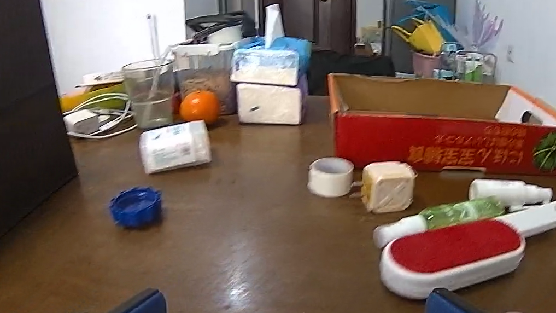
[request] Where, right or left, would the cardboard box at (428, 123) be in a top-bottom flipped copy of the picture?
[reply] right
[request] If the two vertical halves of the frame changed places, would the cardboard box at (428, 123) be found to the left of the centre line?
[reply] yes
